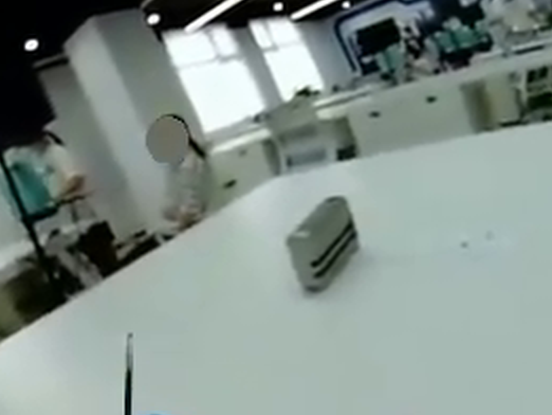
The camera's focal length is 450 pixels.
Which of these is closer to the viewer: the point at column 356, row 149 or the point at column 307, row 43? The point at column 356, row 149.
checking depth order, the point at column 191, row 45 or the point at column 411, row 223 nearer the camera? The point at column 411, row 223.
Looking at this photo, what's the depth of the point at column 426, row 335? 0.33 m.
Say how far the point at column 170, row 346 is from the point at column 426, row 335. 0.27 m.
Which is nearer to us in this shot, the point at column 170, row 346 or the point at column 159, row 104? The point at column 170, row 346.
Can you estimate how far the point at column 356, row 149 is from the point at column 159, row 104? 2.04 m.
